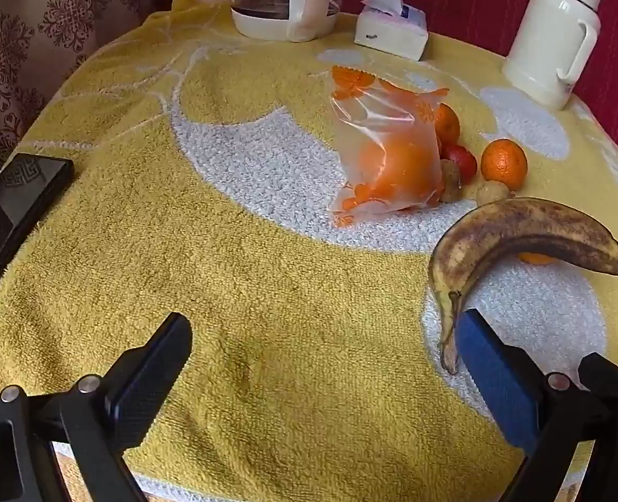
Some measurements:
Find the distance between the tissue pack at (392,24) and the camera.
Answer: Approx. 327 mm.
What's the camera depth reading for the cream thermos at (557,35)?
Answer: Approx. 278 mm.
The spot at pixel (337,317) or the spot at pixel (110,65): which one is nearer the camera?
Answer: The spot at pixel (337,317).
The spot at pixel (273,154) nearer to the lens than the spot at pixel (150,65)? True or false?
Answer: True.
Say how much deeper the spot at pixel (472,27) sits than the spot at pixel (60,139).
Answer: Approx. 425 mm.
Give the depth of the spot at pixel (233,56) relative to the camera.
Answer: Approx. 292 mm.
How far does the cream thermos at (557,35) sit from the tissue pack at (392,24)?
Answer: Approx. 248 mm.
